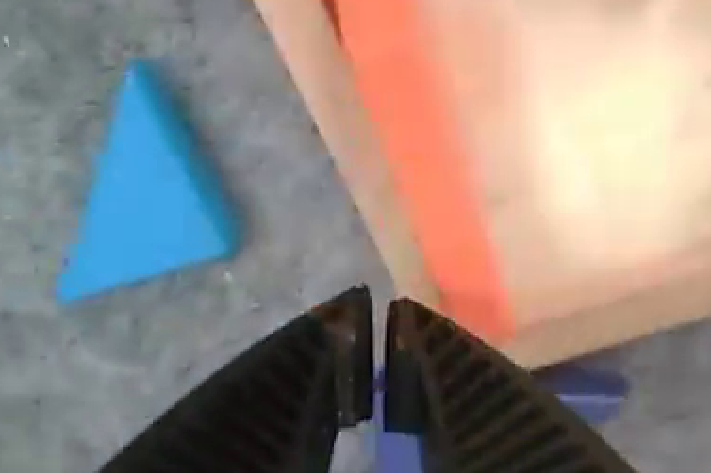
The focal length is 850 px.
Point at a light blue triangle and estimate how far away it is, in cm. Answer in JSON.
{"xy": [157, 215], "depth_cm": 14.2}
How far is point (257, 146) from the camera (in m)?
0.15
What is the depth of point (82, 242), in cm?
14.4
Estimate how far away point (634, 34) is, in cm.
13.6
